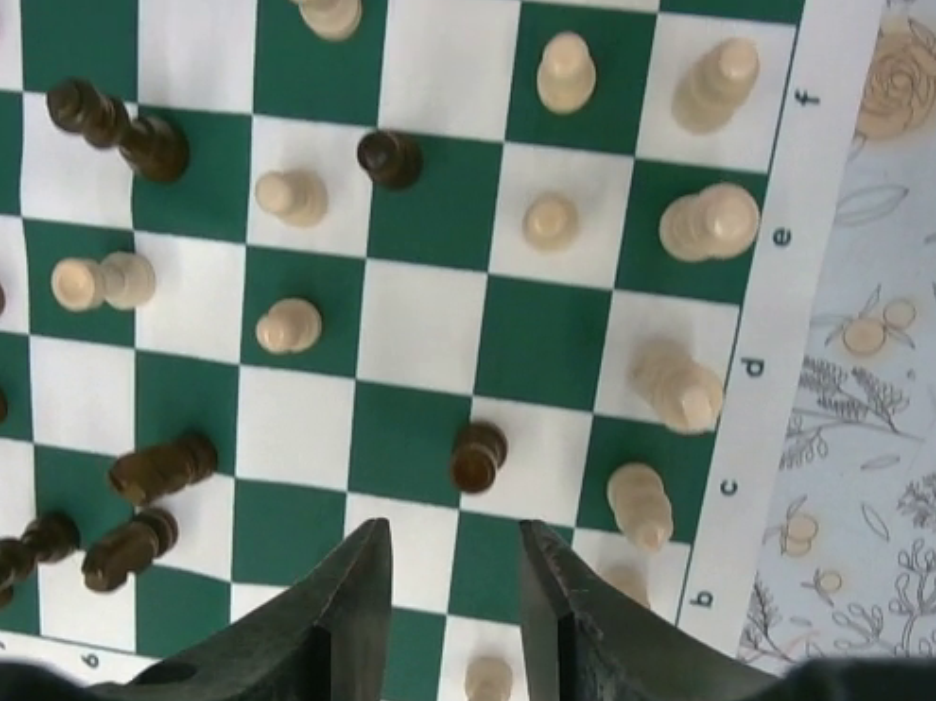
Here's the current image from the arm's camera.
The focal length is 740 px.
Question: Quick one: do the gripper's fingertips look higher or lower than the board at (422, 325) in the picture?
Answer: Lower

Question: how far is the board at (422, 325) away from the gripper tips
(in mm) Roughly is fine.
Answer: Around 95 mm

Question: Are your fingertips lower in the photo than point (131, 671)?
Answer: No

